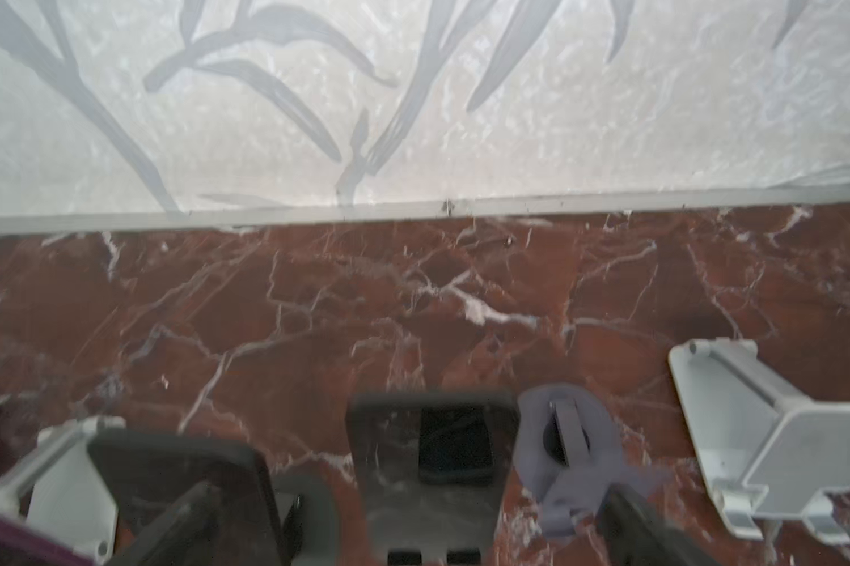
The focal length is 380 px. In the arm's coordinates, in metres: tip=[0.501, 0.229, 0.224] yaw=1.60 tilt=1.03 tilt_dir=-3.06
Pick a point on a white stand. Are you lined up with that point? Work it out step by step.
White stand: at (785, 448)
Spot straight below the gripper: (424, 522)
Error right in the image ≈ 0.208 m
Error up in the image ≈ 0.032 m
Image right, in the arm's axes = (cos(yaw), sin(yaw)) = (cos(1.60), sin(1.60)) = (-0.029, 1.000)
Image up, in the arm's axes = (-sin(yaw), cos(yaw)) = (-1.000, -0.029)
Move = error right × image right + error up × image up = 0.208 × (-0.029, 1.000) + 0.032 × (-1.000, -0.029) = (-0.038, 0.207) m
New position = tip + move = (0.501, 0.229) + (-0.038, 0.207) = (0.463, 0.436) m
Distance to move = √((-0.038)² + 0.207²) = 0.210 m
Lined up (within 0.02 m)? 0.210 ≥ 0.02, so no
